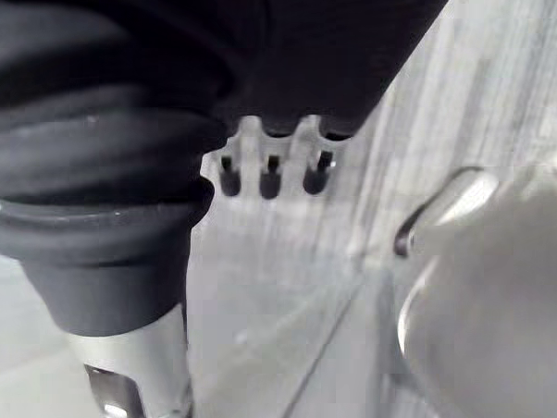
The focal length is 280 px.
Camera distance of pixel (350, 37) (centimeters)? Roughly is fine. 7
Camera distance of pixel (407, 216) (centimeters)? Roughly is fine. 57
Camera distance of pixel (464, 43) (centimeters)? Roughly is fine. 54
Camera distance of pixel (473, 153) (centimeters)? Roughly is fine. 53
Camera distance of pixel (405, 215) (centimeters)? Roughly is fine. 57
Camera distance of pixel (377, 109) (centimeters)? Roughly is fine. 59
